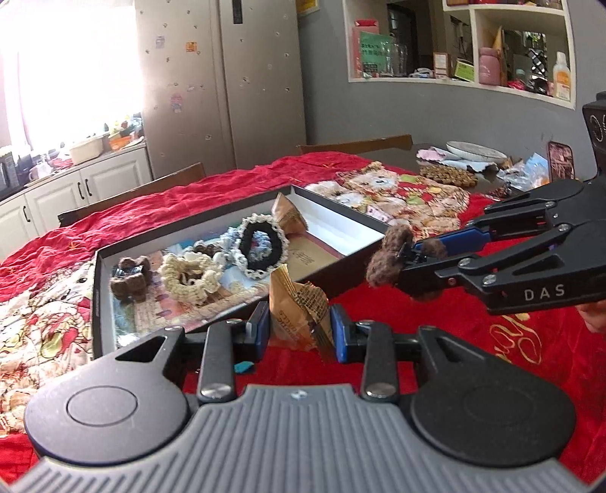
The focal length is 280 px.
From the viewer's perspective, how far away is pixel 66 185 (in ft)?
4.133

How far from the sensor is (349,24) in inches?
43.80

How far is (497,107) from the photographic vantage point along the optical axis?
0.706 metres

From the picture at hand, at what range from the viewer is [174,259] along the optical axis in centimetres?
27.6

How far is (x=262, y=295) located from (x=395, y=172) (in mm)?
437

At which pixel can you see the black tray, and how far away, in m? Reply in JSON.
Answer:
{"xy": [99, 288], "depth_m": 0.259}

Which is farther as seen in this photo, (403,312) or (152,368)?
(403,312)

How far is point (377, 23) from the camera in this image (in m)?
1.065

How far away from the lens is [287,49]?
4.401 ft

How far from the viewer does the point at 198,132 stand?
1.303m

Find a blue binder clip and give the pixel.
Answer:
(242,367)

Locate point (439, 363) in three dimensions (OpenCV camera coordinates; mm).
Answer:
(41, 36, 70)

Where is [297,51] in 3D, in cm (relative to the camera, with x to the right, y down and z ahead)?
(-1.3, -109.9, 137.6)

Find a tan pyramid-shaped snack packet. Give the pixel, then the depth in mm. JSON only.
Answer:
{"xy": [299, 307], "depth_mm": 143}

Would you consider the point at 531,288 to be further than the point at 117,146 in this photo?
No

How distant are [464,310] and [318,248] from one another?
184 millimetres

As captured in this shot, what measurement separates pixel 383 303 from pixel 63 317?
368mm

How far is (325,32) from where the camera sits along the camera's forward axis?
125.2 cm

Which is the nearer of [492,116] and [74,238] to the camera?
[74,238]

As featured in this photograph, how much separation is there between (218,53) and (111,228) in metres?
1.181
